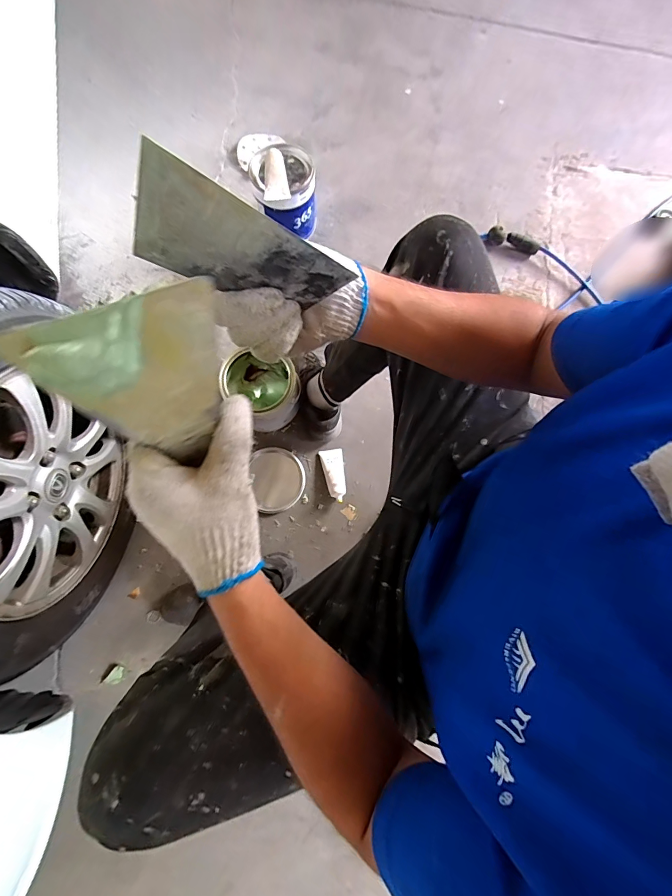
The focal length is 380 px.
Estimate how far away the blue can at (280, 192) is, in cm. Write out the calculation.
Edge pixels: (252, 134), (308, 238)
Physical size ≈ 29.2 cm
Size in pixels = √((308 − 252)² + (238 − 134)²) = 118 px
Depth = focal length × physical size / size in pixels = 380 × 29.2 / 118 = 94.0 cm
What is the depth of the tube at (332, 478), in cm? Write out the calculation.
Edge pixels: (331, 449), (339, 502)
Physical size ≈ 12.2 cm
Size in pixels = √((339 − 331)² + (502 − 449)²) = 54 px
Depth = focal length × physical size / size in pixels = 380 × 12.2 / 54 = 85.9 cm
